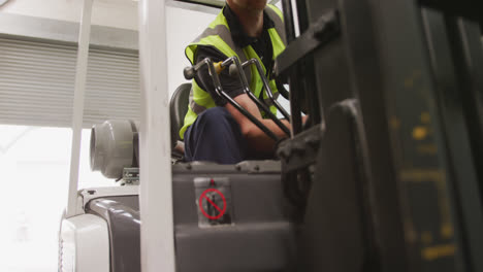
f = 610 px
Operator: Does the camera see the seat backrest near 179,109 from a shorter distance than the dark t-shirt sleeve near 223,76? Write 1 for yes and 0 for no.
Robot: 0
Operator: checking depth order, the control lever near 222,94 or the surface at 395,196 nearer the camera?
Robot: Closer: the surface at 395,196
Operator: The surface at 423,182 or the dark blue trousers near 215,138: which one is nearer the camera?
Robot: The surface at 423,182 is closer.
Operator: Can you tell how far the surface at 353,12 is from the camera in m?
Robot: I'd estimate 1.65m.
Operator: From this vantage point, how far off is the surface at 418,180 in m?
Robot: 1.53m, roughly.
